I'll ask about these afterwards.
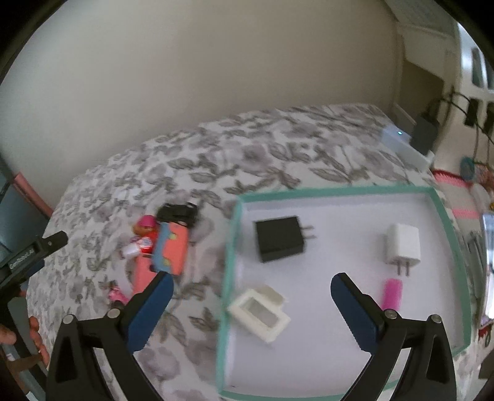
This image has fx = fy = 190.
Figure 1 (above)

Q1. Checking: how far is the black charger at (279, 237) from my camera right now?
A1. Approx. 19.8 cm

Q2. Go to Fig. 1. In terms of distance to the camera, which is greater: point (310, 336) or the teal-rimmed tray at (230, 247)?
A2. The teal-rimmed tray at (230, 247)

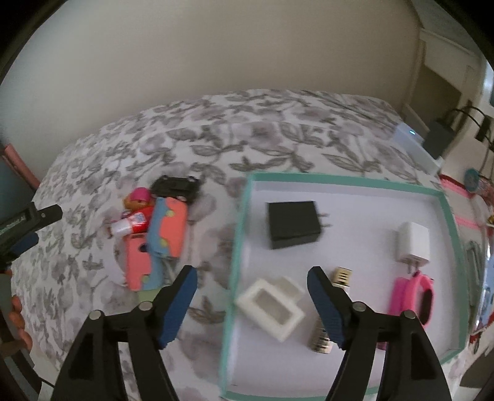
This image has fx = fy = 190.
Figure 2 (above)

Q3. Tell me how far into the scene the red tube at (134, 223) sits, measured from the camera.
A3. Approx. 19.4 cm

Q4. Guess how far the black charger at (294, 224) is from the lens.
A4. Approx. 17.7 cm

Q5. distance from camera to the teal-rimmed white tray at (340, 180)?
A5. Approx. 20.3 cm

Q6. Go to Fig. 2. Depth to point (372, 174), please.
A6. Approx. 23.4 cm

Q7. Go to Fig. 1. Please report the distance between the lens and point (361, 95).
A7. Approx. 39.0 cm

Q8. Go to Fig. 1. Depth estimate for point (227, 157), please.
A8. Approx. 33.6 cm

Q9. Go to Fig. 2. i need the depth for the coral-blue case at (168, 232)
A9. Approx. 20.0 cm

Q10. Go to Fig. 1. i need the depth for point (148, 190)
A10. Approx. 35.4 cm

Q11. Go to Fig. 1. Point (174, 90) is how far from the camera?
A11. Approx. 41.9 cm

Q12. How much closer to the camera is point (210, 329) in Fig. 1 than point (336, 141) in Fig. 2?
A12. 8.2 cm

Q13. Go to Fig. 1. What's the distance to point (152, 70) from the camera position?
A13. Approx. 35.9 cm

